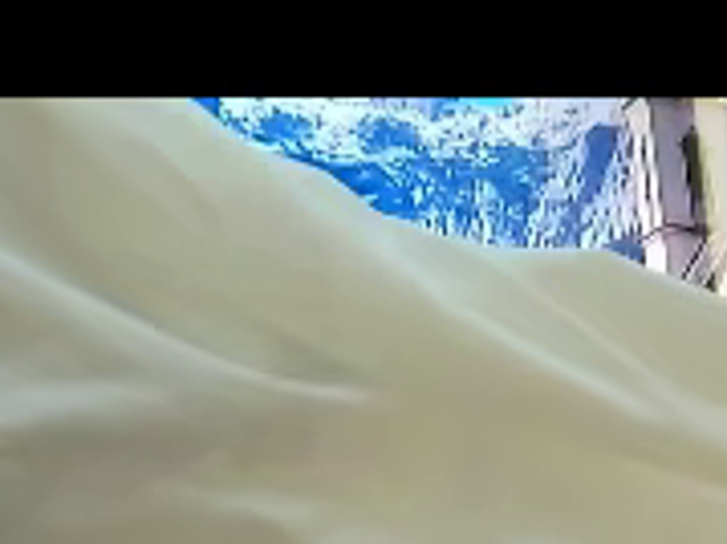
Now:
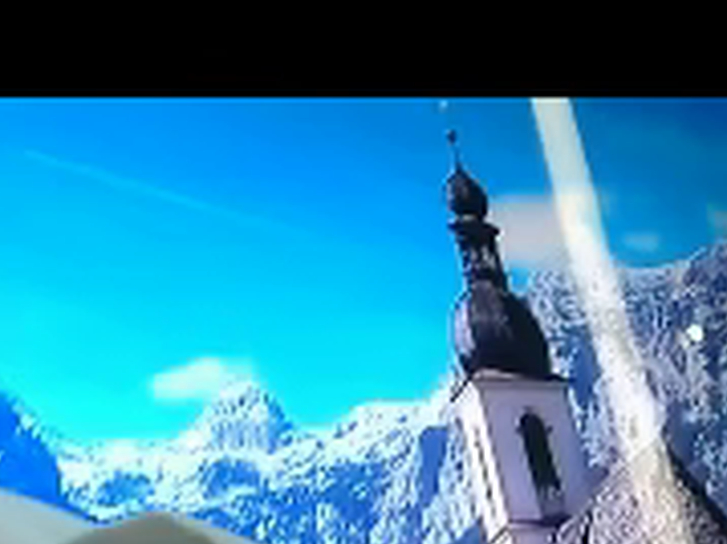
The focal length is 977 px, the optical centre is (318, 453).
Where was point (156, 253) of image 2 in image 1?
out of view
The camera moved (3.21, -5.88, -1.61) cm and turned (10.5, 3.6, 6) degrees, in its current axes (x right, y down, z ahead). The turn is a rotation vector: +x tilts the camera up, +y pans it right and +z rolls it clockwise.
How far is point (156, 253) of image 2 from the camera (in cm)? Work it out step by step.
Same point in image 1: out of view, so can't triangulate
Depth by eye ≈ 41.9 cm
